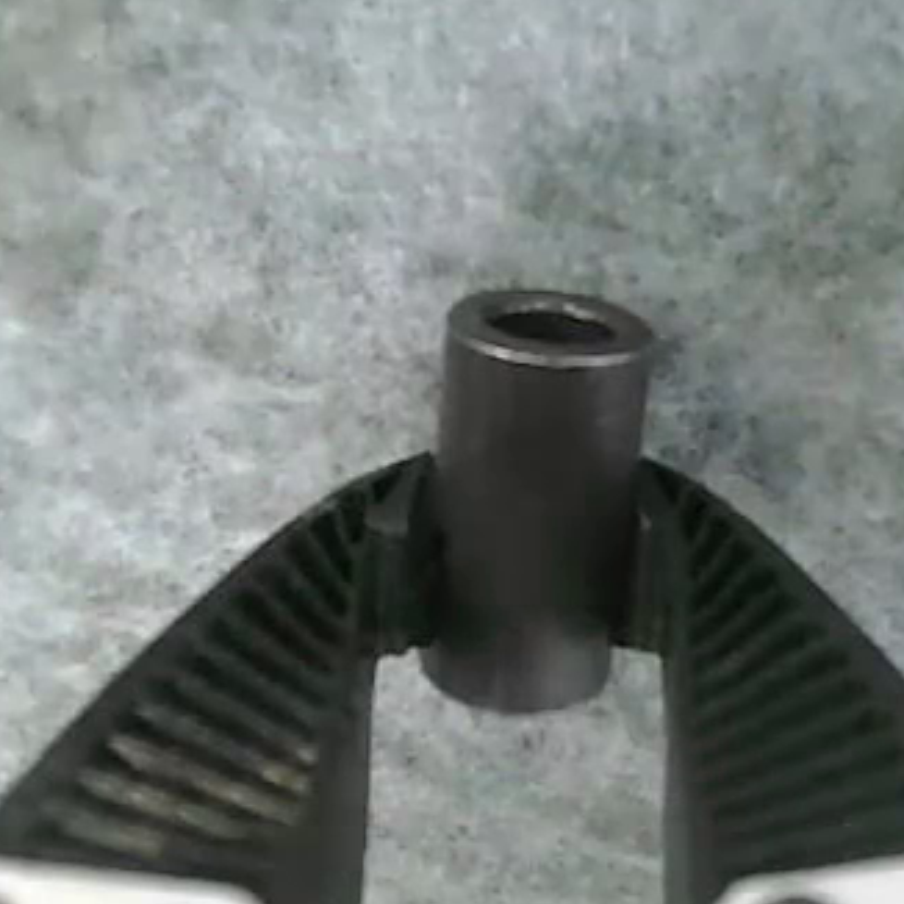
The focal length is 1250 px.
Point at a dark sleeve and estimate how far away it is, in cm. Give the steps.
Pixel: (536, 458)
Edge pixels: (512, 714), (555, 292)
Apparent size = √((555 - 512)² + (714 - 292)²) = 424 px
True size ≈ 3.9 cm
Depth = focal length · true size / apparent size = 1250 · 3.9 / 424 = 11.5 cm
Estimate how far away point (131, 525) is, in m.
0.131
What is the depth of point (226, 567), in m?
0.132
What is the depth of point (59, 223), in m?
0.123
